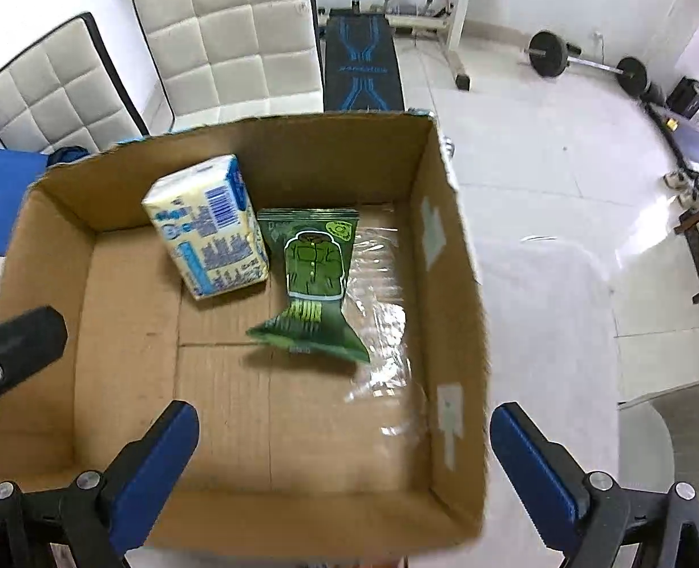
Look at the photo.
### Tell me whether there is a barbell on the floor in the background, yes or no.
Yes, a barbell with dark weight plates is on the floor in the background.

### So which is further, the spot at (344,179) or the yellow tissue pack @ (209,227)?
spot at (344,179)

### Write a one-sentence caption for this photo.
A gripper reaches toward a cardboard box holding a green packet and a pale yellow and blue pack.

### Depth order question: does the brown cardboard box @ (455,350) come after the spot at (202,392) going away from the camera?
No.

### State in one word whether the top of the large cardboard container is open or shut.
Open

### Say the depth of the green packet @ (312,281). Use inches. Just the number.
8

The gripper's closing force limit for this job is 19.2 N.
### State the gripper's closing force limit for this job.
The closing force limit is 19.2 N.

